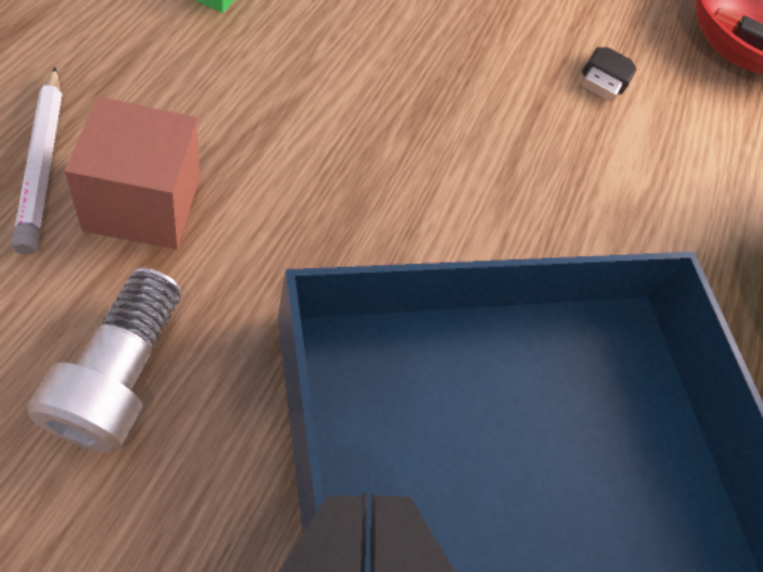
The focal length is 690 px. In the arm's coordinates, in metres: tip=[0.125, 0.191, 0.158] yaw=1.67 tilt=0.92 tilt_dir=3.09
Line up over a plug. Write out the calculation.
Plug: pixel (607, 73)
Where the gripper would land if it went straight down: (324, 562)
Gap right in the picture ≈ 0.145 m
Gap up in the picture ≈ 0.258 m
Picture right, in the arm's axes = (cos(yaw), sin(yaw)) = (cos(1.67), sin(1.67)) = (-0.099, 0.995)
Picture up, in the arm's axes = (-sin(yaw), cos(yaw)) = (-0.995, -0.099)
Move = gap right * picture right + gap up * picture up = 0.145 * (-0.099, 0.995) + 0.258 * (-0.995, -0.099) = (-0.271, 0.119) m
Goal = tip + move = (0.125, 0.191) + (-0.271, 0.119) = (-0.146, 0.310) m
Length of the move = sqrt((-0.271)^2 + 0.119^2) = 0.296 m
Lined up already (within 0.02 m)? 0.296 >= 0.02, so no
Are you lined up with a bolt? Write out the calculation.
Bolt: pixel (108, 368)
Where the gripper would land if it went straight down: (324, 562)
Gap right in the picture ≈ -0.071 m
Gap up in the picture ≈ 0.057 m
Picture right, in the arm's axes = (cos(yaw), sin(yaw)) = (cos(1.67), sin(1.67)) = (-0.099, 0.995)
Picture up, in the arm's axes = (-sin(yaw), cos(yaw)) = (-0.995, -0.099)
Move = gap right * picture right + gap up * picture up = -0.071 * (-0.099, 0.995) + 0.057 * (-0.995, -0.099) = (-0.050, -0.076) m
Goal = tip + move = (0.125, 0.191) + (-0.050, -0.076) = (0.075, 0.115) m
Length of the move = sqrt((-0.050)^2 + (-0.076)^2) = 0.091 m
Lined up (within 0.02 m)? 0.091 >= 0.02, so no
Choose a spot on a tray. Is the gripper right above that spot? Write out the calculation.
Tray: pixel (531, 410)
Where the gripper would land if it went straight down: (324, 562)
Gap right in the picture ≈ 0.083 m
Gap up in the picture ≈ 0.064 m
Picture right, in the arm's axes = (cos(yaw), sin(yaw)) = (cos(1.67), sin(1.67)) = (-0.099, 0.995)
Picture up, in the arm's axes = (-sin(yaw), cos(yaw)) = (-0.995, -0.099)
Move = gap right * picture right + gap up * picture up = 0.083 * (-0.099, 0.995) + 0.064 * (-0.995, -0.099) = (-0.072, 0.076) m
Goal = tip + move = (0.125, 0.191) + (-0.072, 0.076) = (0.053, 0.267) m
Length of the move = sqrt((-0.072)^2 + 0.076^2) = 0.105 m
Lined up (within 0.02 m)? 0.105 >= 0.02, so no
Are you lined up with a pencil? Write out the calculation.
Pencil: pixel (38, 169)
Where the gripper would land if it went straight down: (324, 562)
Gap right in the picture ≈ -0.116 m
Gap up in the picture ≈ 0.145 m
Picture right, in the arm's axes = (cos(yaw), sin(yaw)) = (cos(1.67), sin(1.67)) = (-0.099, 0.995)
Picture up, in the arm's axes = (-sin(yaw), cos(yaw)) = (-0.995, -0.099)
Move = gap right * picture right + gap up * picture up = -0.116 * (-0.099, 0.995) + 0.145 * (-0.995, -0.099) = (-0.133, -0.130) m
Goal = tip + move = (0.125, 0.191) + (-0.133, -0.130) = (-0.008, 0.061) m
Length of the move = sqrt((-0.133)^2 + (-0.130)^2) = 0.186 m
Lined up (within 0.02 m)? 0.186 >= 0.02, so no
